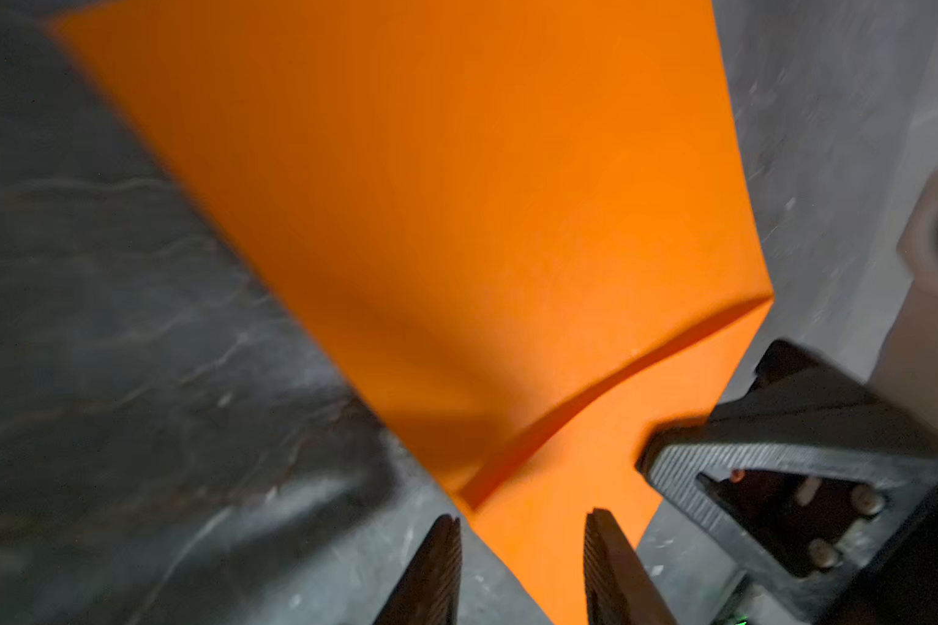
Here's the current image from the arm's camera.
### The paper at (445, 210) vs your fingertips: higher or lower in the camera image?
Higher.

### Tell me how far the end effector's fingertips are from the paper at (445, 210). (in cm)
7.1 cm.

